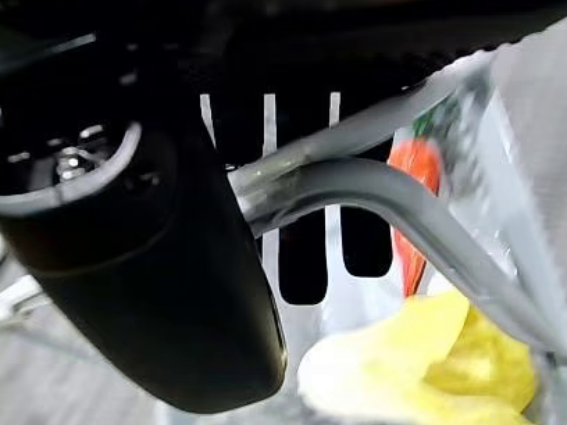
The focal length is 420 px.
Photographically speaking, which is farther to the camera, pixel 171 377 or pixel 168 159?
pixel 171 377

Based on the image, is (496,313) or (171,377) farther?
(496,313)

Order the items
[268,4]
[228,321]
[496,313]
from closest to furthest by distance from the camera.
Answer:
[268,4] → [228,321] → [496,313]

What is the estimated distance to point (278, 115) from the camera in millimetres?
98

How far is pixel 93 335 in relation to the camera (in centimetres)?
6.4

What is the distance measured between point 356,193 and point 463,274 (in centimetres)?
5.1

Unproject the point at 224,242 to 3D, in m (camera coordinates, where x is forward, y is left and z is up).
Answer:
(0.061, 0.009, -0.004)

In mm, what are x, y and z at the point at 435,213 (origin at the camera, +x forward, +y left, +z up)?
(103, -37, 0)

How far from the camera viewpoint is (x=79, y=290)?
5.5 centimetres

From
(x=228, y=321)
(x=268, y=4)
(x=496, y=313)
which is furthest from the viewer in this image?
(x=496, y=313)

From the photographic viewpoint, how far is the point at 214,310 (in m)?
0.064

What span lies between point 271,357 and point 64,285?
4.3 cm

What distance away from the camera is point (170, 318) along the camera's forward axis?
0.061 m

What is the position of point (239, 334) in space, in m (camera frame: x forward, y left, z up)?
(0.071, 0.008, -0.021)

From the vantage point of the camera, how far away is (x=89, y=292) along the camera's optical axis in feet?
0.183

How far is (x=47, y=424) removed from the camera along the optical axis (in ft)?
3.882

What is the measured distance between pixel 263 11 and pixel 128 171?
0.078ft

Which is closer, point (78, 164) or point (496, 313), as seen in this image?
point (78, 164)

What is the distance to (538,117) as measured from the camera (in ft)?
2.408

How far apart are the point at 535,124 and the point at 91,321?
82.7 cm

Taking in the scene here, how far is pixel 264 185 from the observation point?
93 millimetres

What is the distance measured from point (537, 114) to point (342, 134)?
783mm

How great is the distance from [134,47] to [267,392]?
71 mm
